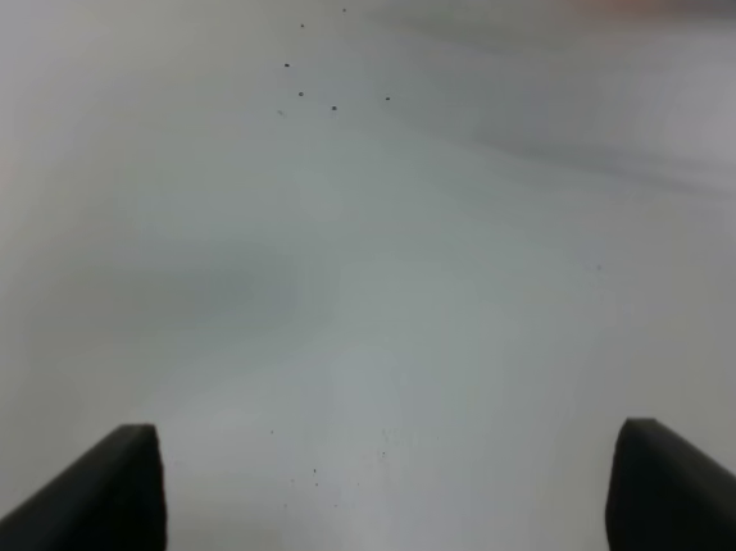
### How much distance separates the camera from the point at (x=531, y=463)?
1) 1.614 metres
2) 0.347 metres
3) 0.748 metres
2

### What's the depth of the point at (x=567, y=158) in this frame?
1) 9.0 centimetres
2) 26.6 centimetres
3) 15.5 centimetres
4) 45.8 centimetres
4

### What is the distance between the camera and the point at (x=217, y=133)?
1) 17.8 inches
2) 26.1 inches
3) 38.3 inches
1

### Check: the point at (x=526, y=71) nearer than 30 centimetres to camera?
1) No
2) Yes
1

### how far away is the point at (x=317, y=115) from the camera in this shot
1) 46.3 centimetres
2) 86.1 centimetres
1

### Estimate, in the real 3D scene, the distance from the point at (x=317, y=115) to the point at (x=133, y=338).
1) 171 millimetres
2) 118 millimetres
1

